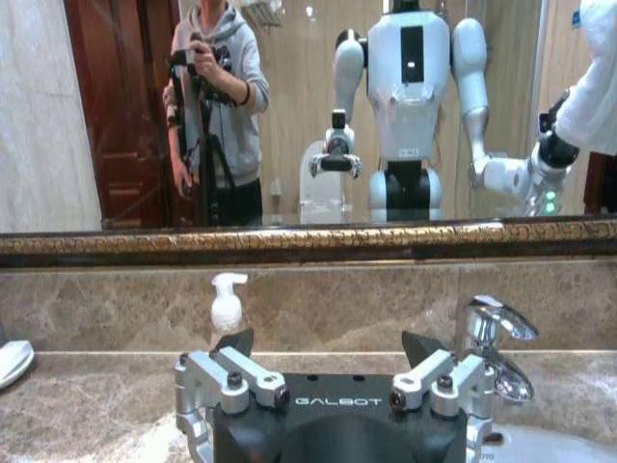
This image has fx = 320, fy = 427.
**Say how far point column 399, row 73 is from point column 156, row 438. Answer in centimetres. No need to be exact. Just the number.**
100

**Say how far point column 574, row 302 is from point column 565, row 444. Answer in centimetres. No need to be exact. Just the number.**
18

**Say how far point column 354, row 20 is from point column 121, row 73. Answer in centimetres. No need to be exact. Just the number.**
169

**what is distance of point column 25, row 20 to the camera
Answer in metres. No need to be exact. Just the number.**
0.93

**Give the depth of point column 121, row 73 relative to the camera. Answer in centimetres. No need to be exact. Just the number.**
174

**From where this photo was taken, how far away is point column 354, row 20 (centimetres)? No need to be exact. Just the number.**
247

